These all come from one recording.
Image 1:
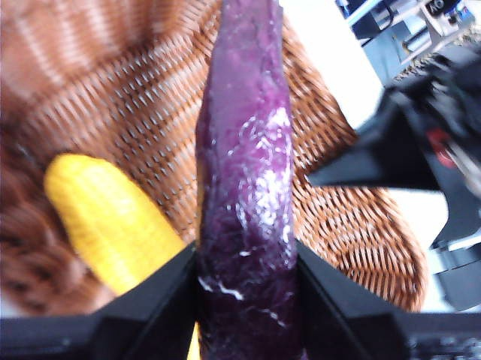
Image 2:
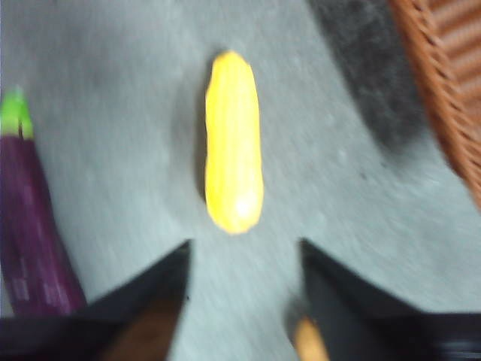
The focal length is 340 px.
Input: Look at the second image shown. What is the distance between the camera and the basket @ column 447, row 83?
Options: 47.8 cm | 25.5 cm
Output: 25.5 cm
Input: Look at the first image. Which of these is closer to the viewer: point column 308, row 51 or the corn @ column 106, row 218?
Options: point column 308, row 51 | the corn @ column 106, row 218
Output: the corn @ column 106, row 218
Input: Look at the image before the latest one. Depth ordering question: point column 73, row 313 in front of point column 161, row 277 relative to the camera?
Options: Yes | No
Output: No
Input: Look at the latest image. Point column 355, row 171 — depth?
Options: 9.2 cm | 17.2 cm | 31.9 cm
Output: 31.9 cm
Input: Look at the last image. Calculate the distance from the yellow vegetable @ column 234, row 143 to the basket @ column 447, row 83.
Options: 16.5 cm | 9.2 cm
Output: 16.5 cm
